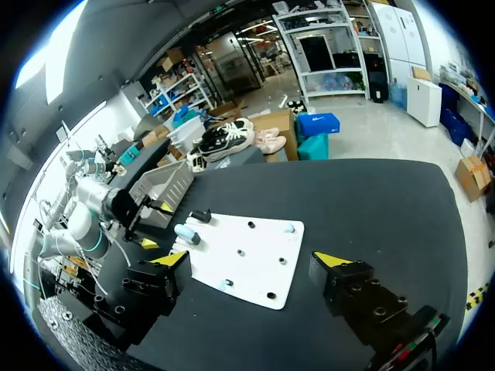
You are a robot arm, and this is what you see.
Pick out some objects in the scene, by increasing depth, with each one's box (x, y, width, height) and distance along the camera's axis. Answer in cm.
- white board: [172, 214, 132, 96]; 26.9 cm
- gray plastic crate: [129, 160, 64, 68]; 45.1 cm
- black sneaker: [199, 123, 55, 39]; 77.6 cm
- black sneaker: [202, 118, 52, 24]; 83.7 cm
- pink shoe: [254, 136, 32, 19]; 87.7 cm
- pink shoe: [257, 128, 23, 10]; 97.2 cm
- blue box: [299, 113, 41, 24]; 111.2 cm
- cardboard box: [251, 110, 48, 51]; 113.2 cm
- teal box: [298, 134, 31, 26]; 113.5 cm
- white storage bin: [168, 116, 38, 39]; 164.6 cm

